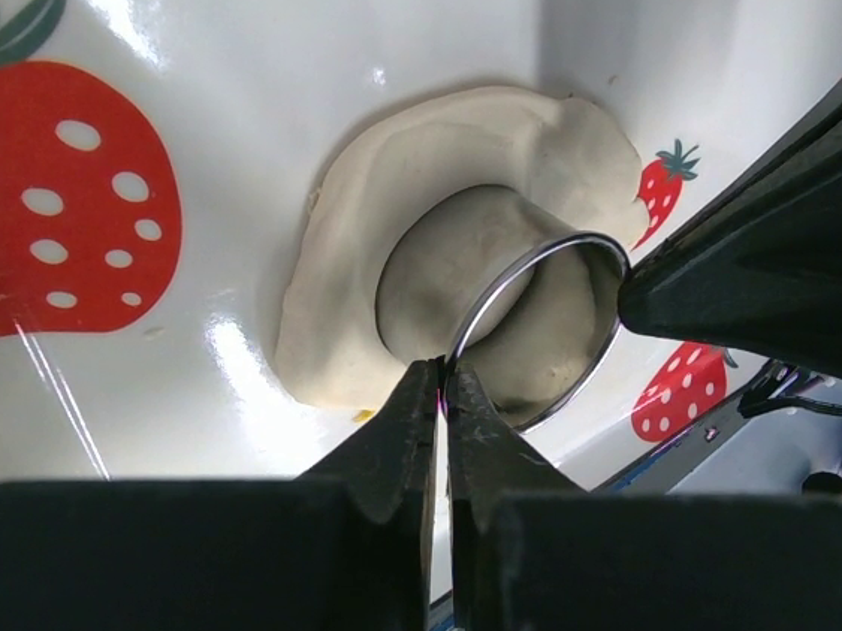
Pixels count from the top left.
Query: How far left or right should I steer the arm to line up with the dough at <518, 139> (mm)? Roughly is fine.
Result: 19 millimetres to the right
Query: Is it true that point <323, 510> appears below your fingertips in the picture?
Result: Yes
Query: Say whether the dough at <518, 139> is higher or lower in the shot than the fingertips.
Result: Higher
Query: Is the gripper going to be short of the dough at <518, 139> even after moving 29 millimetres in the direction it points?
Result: Yes
